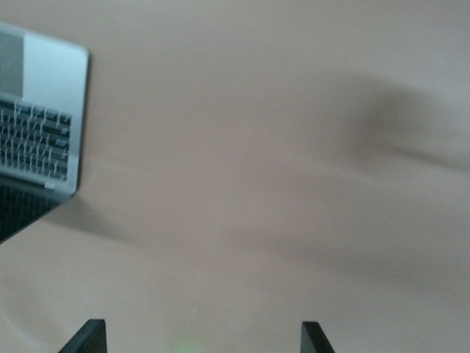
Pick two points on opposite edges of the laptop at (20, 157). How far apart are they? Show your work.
True size ≈ 26.2 cm
Opposite edges: (20, 29), (20, 229)
Size in the image = 229 − 29 = 200 px
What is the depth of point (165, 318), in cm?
60.5
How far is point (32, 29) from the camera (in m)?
0.433
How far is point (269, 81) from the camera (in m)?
0.442
